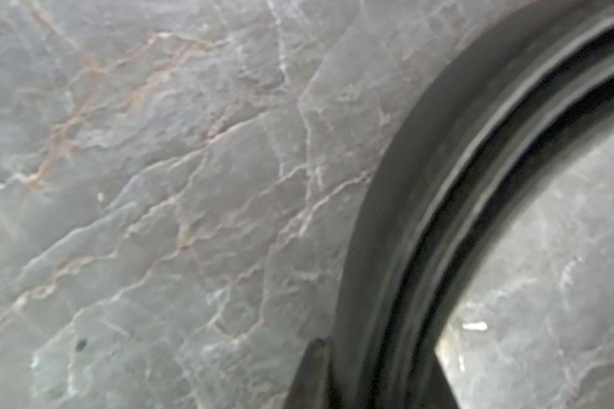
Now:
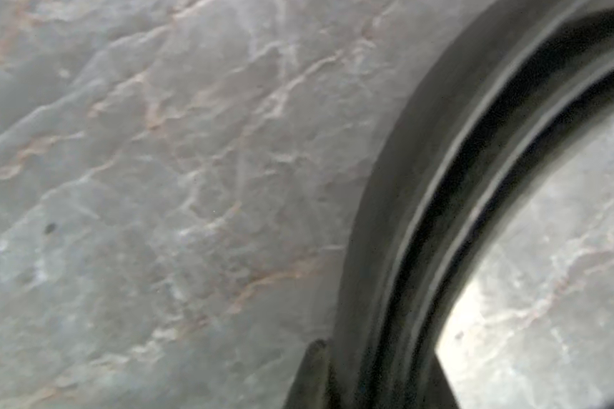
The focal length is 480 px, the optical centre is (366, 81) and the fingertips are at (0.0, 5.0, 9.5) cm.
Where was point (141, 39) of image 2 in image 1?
[175, 164]
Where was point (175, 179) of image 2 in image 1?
[203, 297]
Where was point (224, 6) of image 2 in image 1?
[255, 131]
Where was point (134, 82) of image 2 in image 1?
[167, 205]
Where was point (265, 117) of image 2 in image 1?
[291, 236]
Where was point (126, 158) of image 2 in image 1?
[157, 277]
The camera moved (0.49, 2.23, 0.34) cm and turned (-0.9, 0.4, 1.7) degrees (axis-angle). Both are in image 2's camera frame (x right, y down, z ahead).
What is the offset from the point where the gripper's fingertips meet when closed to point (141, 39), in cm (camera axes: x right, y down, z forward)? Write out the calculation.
Same point in image 1: (175, 164)
Lens distortion: small
Without the rotation = (175, 164) rotated by (0.9, -0.4, -1.7) degrees = (174, 162)
Disparity in y = 162 - 39 = 123 px
Pixels from centre = 162 - 81 = 81 px
Depth = (focal length * move down - pixels from centre * move ahead) / disparity = (480 * 2.23 - 81 * 0.34) / 123 = (1070.4 - 27.54) / 123 = 1042.86 / 123 = 8.5 cm
Right of the camera = (x - centre x) * depth / focal length = (141 - 366) * 8.5 / 480 = -4.0 cm
Down from the camera = (y - centre y) * depth / focal length = (39 - 81) * 8.5 / 480 = -0.7 cm
From the fingertips = (right, down, depth) - fingertips = (-4.0, -0.7, 8.5) - (0.0, 5.0, 9.5) = (-4.0, -5.7, -1.0) cm
Would closing now pinch that exact spot? no
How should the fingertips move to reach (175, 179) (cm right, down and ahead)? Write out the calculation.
Same point in image 1: (203, 297)
Lens distortion: small
Without the rotation = (203, 297) rotated by (0.9, -0.4, -1.7) degrees = (207, 293)
Disparity in y = 293 - 179 = 114 px
Pixels from centre = 293 - 81 = 212 px
Depth = (focal length * move down - pixels from centre * move ahead) / disparity = (480 * 2.23 - 212 * 0.34) / 114 = (1070.4 - 72.08) / 114 = 998.32 / 114 = 8.8 cm
Right of the camera = (x - centre x) * depth / focal length = (175 - 366) * 8.8 / 480 = -3.5 cm
Down from the camera = (y - centre y) * depth / focal length = (179 - 81) * 8.8 / 480 = 1.8 cm
From the fingertips = (right, down, depth) - fingertips = (-3.5, 1.8, 8.8) - (0.0, 5.0, 9.5) = (-3.5, -3.2, -0.7) cm
Would closing now pinch that exact spot? no
